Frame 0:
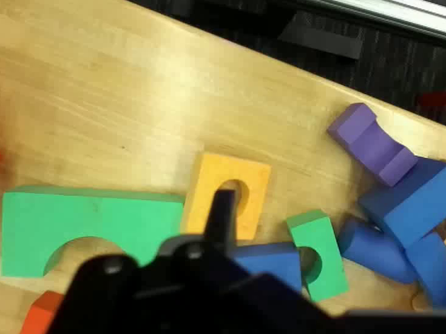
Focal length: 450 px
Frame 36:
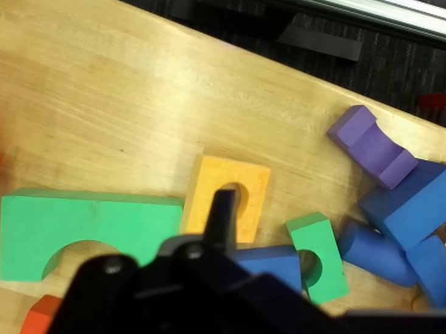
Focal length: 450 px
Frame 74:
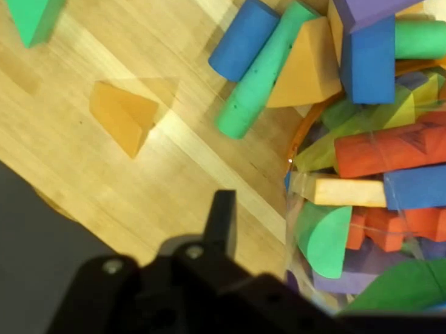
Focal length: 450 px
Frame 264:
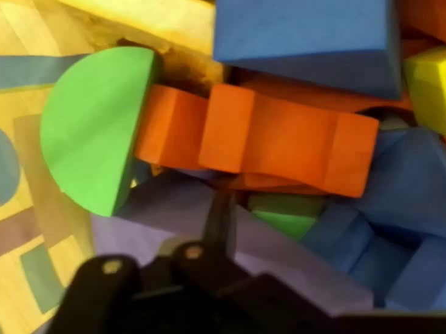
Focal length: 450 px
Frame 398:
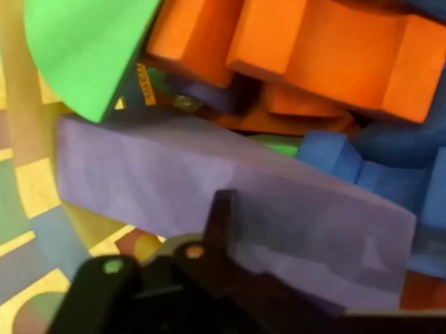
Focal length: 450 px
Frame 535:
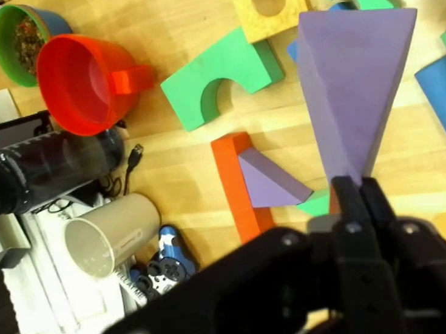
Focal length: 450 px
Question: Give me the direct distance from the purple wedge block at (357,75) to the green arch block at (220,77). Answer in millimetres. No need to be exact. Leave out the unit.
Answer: 378

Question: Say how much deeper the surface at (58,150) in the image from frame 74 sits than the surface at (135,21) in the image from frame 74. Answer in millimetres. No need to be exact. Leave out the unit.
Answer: 83

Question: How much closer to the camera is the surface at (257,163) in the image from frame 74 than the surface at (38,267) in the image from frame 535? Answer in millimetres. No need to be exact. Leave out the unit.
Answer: 360

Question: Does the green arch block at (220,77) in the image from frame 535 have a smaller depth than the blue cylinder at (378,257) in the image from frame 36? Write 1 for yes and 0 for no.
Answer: 0

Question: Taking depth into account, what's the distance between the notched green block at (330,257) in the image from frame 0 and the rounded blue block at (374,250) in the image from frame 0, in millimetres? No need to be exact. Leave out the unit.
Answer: 43

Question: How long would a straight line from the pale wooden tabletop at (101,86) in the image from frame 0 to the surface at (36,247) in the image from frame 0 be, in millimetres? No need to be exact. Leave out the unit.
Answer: 157

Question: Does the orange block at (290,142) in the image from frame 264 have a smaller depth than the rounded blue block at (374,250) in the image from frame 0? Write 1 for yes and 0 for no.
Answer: 1

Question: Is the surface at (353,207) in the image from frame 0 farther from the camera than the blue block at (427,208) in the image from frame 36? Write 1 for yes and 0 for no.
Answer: 1

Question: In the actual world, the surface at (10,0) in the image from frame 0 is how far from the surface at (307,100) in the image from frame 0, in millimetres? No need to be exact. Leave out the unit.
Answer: 290

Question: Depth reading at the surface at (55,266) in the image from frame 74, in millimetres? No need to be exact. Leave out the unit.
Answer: 1926

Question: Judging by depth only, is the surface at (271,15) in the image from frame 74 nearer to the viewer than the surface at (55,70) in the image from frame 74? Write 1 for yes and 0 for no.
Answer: 1

